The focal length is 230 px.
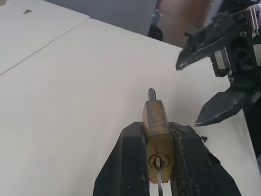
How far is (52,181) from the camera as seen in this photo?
21.7 centimetres

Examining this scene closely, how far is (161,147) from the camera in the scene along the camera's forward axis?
8.5 cm

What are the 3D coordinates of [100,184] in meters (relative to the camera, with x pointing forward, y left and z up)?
(0.066, 0.009, -0.025)

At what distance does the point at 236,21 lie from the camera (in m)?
0.19

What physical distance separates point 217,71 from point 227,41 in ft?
0.11

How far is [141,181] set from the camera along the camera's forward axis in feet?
0.20

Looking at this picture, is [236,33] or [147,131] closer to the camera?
[147,131]

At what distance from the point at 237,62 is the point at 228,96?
31 mm

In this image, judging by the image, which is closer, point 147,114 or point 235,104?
point 147,114

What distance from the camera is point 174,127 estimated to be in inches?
3.62

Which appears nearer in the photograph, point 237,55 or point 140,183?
point 140,183

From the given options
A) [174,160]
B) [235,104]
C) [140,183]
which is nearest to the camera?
[140,183]

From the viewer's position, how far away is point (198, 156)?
0.07 metres

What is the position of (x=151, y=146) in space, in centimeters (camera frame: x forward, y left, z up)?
(8.5, -0.8, -1.8)

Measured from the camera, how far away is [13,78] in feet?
1.10

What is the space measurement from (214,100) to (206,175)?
144 mm

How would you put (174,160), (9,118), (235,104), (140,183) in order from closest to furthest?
(140,183) → (174,160) → (235,104) → (9,118)

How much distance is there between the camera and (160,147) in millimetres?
85

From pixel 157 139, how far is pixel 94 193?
32 mm

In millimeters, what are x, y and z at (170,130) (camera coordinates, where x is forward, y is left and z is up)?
(90, -16, -13)

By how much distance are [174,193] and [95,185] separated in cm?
3.1

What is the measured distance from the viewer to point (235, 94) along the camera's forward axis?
194 mm

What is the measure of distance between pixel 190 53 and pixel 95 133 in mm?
152
